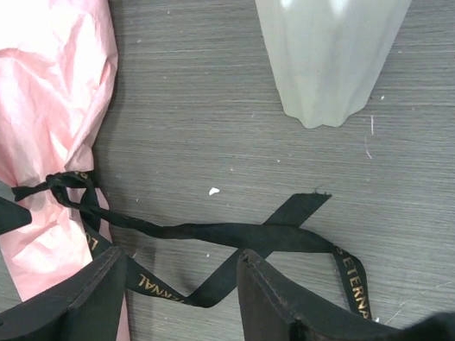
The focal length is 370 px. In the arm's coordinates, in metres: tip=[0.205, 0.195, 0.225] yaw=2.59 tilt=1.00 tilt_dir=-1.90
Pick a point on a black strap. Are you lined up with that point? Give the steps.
Black strap: pixel (275, 236)
Where the gripper would land if lowered vertically: (258, 249)
Gap right in the image ≈ 0.017 m
Gap up in the image ≈ 0.011 m
Image right, in the arm's axes = (cos(yaw), sin(yaw)) = (cos(2.59), sin(2.59)) = (-0.852, 0.524)
Image up, in the arm's axes = (-sin(yaw), cos(yaw)) = (-0.524, -0.852)
Move = gap right × image right + gap up × image up = 0.017 × (-0.852, 0.524) + 0.011 × (-0.524, -0.852) = (-0.020, 0.000) m
New position = tip + move = (0.205, 0.195) + (-0.020, 0.000) = (0.185, 0.195) m
Length of the move = √((-0.020)² + 0.000²) = 0.02000 m
Lined up (within 0.02 m)? 0.02000 ≥ 0.02, so no
